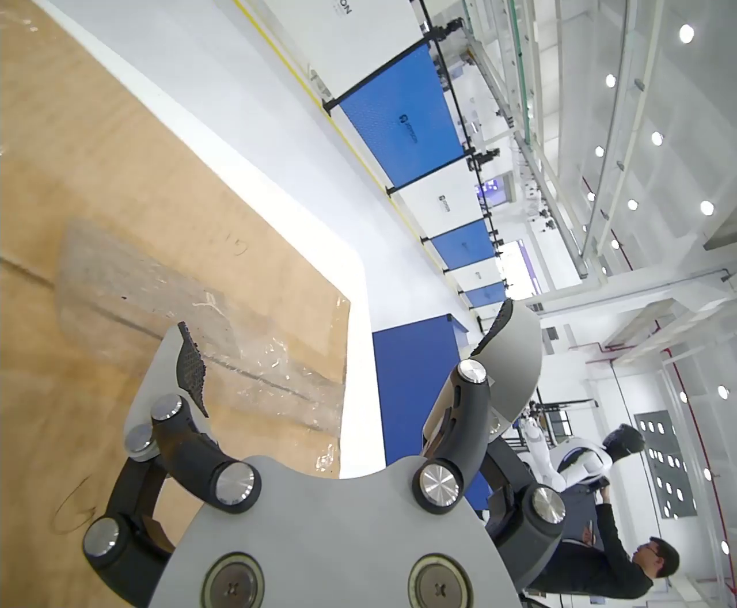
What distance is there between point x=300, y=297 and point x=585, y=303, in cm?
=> Looks like 734.5 cm.
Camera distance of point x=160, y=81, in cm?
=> Maybe 119.2 cm.
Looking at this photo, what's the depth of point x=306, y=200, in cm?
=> Around 193.7 cm.
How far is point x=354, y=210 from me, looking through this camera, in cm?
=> It's roughly 262.2 cm from the lens.
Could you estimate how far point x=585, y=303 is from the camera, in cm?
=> Estimated at 559.0 cm.
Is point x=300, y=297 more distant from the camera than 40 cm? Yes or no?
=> no
